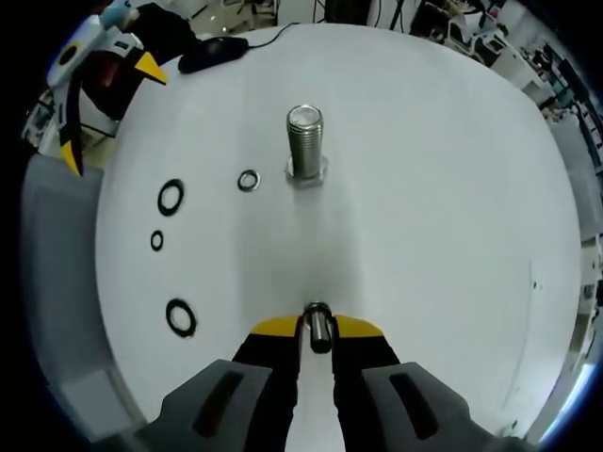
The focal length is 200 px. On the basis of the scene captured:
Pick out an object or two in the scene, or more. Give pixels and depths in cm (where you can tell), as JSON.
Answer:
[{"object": "large silver bolt", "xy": [306, 141], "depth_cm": 9.9}, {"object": "small bolt", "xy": [319, 325]}]

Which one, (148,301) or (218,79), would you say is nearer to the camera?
(148,301)

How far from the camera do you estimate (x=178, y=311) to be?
136 millimetres

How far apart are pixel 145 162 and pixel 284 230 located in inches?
7.27

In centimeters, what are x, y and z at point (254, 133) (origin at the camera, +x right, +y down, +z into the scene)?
(-4.9, -8.8, 16.1)

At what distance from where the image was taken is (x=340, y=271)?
14.1 cm

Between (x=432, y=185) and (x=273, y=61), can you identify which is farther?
(x=273, y=61)

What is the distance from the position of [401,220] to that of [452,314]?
0.329 ft

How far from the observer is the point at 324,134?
160mm

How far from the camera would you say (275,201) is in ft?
0.493

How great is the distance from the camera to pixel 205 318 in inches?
5.33

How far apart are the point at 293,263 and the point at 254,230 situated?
0.038 meters

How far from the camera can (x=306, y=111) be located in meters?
0.088

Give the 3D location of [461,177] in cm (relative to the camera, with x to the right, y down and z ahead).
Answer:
(15.4, -5.4, 15.4)

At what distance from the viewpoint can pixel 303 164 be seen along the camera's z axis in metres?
0.125

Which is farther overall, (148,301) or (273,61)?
(273,61)

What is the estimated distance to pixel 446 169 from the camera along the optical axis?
0.155 meters

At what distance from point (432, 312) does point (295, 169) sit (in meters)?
0.159
